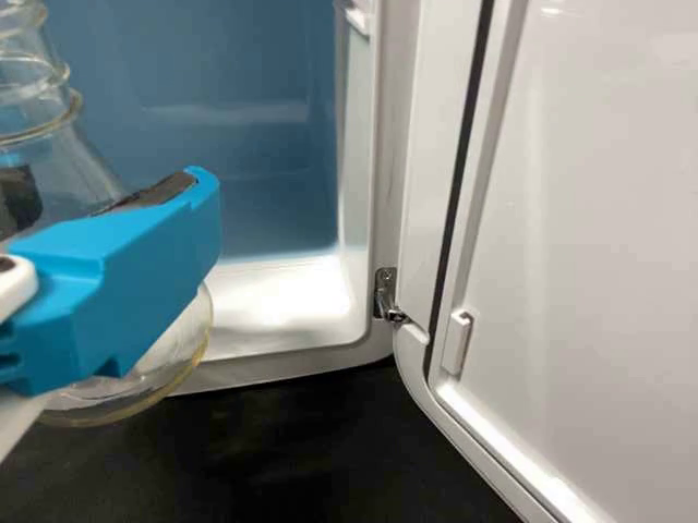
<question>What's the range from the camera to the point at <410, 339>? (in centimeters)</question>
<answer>23.9</answer>
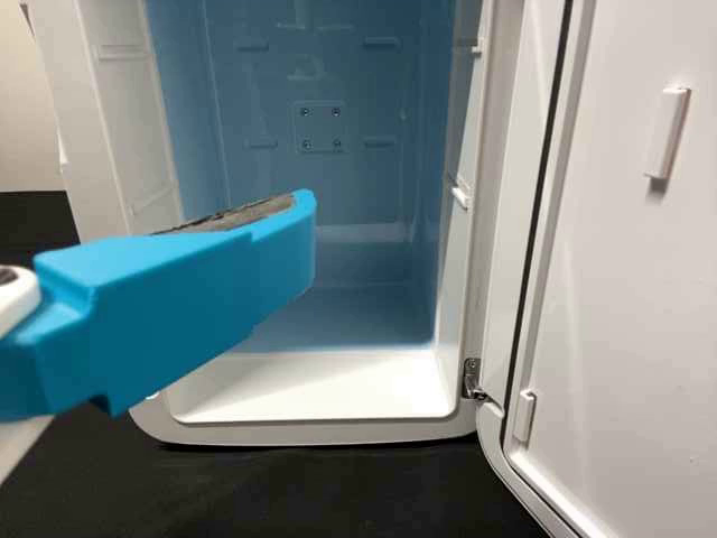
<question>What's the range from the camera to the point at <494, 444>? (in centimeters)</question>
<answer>33.1</answer>
